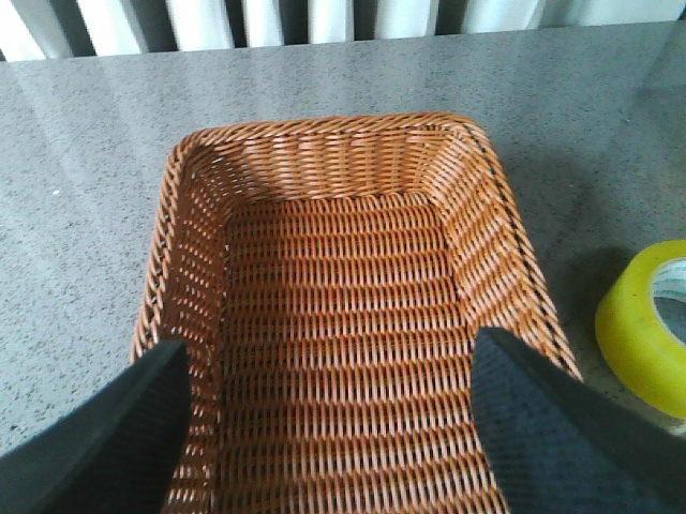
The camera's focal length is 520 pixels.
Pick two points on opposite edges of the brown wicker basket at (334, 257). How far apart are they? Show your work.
Physical span ~ 24.2 cm
Edges: (140, 313), (554, 313)
Span in pixels = 554 - 140 = 414 px
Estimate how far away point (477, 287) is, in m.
0.364
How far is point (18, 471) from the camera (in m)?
0.067
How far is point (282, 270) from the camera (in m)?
0.393
